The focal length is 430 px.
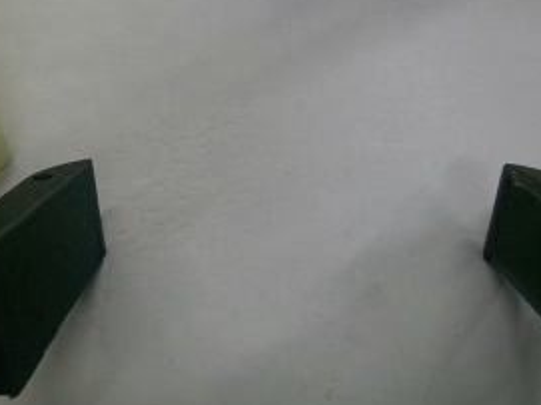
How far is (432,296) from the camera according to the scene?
0.096 metres

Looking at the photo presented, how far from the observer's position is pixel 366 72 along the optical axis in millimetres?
121

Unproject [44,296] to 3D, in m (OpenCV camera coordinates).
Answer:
(-0.036, 0.015, 0.070)

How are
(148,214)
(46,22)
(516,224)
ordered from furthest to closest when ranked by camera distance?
(46,22)
(148,214)
(516,224)

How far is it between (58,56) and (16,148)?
30mm

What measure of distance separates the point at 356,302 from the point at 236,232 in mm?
31

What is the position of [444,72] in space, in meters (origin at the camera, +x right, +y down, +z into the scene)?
(0.049, -0.037, 0.123)

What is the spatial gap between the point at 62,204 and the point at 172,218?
0.030 metres

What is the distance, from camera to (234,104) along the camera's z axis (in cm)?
11.5

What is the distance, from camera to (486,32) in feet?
0.426

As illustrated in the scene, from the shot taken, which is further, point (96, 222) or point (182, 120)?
point (182, 120)

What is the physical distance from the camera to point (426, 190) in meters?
0.107

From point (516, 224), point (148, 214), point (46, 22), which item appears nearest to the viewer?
point (516, 224)

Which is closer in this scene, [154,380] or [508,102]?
[154,380]

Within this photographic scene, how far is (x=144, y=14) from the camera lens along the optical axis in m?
0.127

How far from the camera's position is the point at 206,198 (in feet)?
0.339

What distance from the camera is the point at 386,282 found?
0.317 ft

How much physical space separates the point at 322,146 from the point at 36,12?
9.3 cm

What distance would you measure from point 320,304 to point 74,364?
0.052 meters

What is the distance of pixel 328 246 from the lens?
0.100m

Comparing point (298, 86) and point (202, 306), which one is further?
point (298, 86)

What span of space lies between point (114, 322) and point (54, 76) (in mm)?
70

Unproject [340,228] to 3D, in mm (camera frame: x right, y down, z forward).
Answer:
(16, 6, 102)
